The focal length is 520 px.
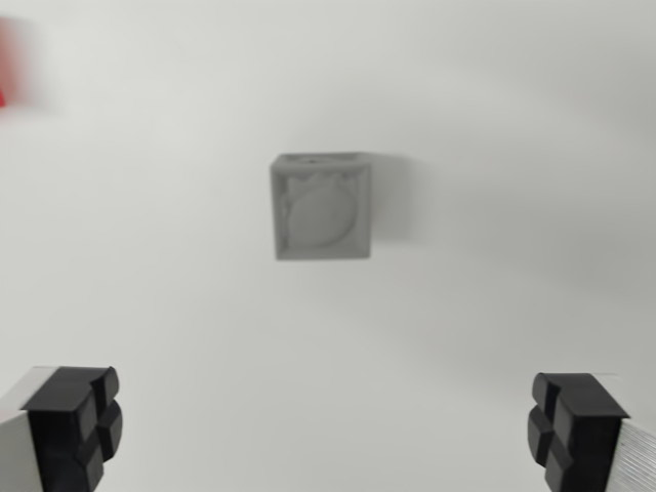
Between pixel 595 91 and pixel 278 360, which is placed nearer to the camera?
pixel 595 91

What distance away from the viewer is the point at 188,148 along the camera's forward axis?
323 millimetres

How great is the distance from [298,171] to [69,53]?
158mm

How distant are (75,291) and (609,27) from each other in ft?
1.22

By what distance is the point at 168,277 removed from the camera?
347mm

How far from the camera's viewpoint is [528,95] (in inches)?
12.47

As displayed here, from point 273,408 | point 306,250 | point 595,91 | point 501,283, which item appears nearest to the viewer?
point 306,250

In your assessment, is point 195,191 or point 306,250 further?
point 195,191

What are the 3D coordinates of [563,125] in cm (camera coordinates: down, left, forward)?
(-7.5, -14.0, 32.2)

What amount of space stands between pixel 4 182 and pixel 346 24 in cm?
23.4

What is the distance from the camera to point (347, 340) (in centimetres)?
36.1

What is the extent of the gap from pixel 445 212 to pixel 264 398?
18.2cm

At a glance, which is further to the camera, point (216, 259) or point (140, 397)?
point (140, 397)

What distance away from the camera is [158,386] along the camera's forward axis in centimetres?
37.0

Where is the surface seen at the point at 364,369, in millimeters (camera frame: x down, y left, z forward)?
(86, -20, 367)

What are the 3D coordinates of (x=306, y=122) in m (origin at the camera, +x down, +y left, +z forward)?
(-0.077, 0.018, 0.320)

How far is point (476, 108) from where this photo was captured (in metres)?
0.32

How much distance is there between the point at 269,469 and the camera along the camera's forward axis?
0.39 metres

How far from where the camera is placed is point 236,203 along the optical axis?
333 millimetres

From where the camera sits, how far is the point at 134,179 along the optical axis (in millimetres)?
329

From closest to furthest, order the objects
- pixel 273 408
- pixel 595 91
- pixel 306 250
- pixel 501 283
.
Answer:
pixel 306 250 → pixel 595 91 → pixel 501 283 → pixel 273 408

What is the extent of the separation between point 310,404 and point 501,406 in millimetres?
138

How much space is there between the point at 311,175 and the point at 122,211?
13.6cm
